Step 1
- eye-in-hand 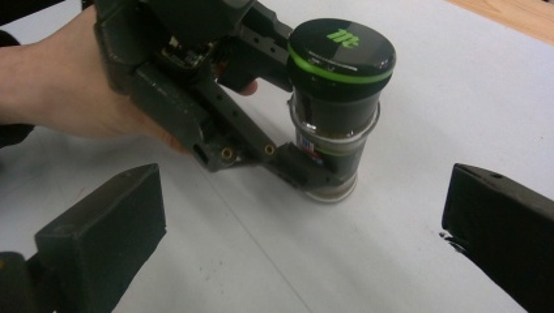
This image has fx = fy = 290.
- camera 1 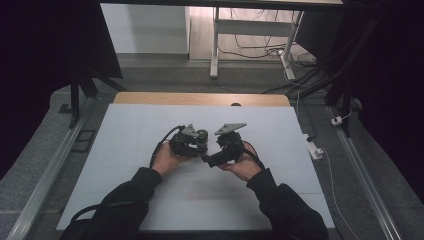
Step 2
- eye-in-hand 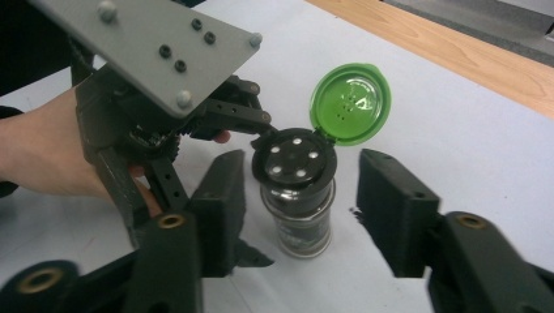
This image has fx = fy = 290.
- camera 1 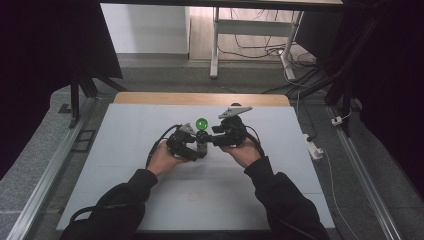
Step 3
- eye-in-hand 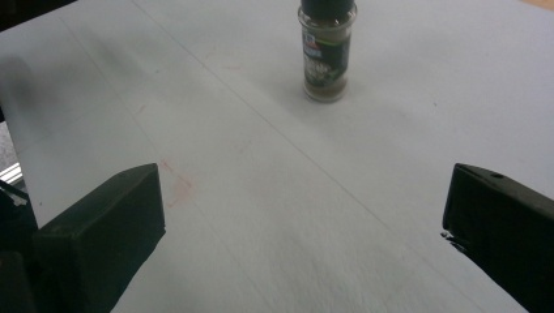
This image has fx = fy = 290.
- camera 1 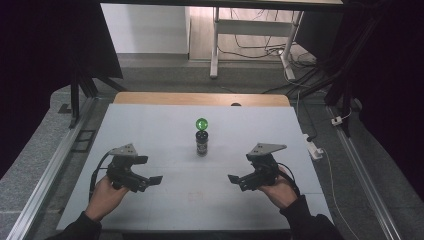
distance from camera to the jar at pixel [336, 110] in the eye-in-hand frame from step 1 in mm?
109
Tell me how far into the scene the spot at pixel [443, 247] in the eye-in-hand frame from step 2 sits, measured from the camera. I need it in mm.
65
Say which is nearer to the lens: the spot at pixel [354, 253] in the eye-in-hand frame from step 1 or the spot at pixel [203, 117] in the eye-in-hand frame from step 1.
spot at pixel [203, 117] in the eye-in-hand frame from step 1
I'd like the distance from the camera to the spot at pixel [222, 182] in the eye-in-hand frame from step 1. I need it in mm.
204
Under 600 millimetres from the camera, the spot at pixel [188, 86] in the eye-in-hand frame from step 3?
yes
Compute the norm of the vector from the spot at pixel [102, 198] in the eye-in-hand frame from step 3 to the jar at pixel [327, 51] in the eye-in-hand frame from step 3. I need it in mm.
188
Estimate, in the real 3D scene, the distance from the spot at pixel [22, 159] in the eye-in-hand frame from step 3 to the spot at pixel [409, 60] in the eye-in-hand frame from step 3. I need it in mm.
381
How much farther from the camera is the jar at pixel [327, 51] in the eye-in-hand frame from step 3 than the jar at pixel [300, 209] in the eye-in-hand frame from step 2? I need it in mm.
72
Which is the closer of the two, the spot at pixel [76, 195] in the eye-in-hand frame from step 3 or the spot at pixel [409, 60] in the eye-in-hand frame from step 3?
spot at pixel [76, 195] in the eye-in-hand frame from step 3
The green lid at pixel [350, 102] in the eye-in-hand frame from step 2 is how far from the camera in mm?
142
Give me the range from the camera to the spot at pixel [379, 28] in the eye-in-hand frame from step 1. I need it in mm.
276
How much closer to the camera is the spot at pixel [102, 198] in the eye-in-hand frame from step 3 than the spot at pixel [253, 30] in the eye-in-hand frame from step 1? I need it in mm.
87
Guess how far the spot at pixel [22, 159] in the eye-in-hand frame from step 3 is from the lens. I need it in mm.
265
